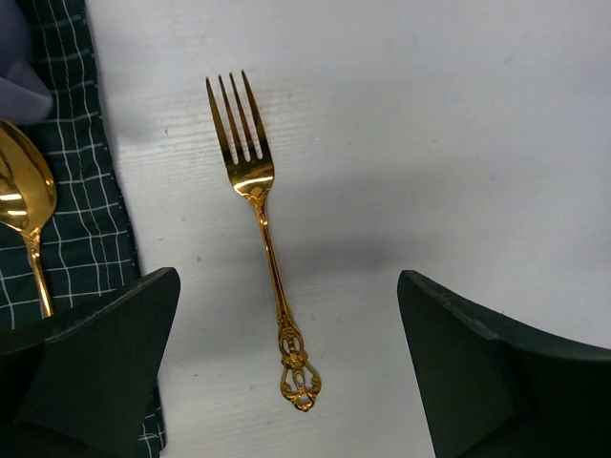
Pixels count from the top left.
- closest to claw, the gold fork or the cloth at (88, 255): The gold fork.
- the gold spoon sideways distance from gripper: 14 centimetres left.
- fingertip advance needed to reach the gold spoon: 6 centimetres.
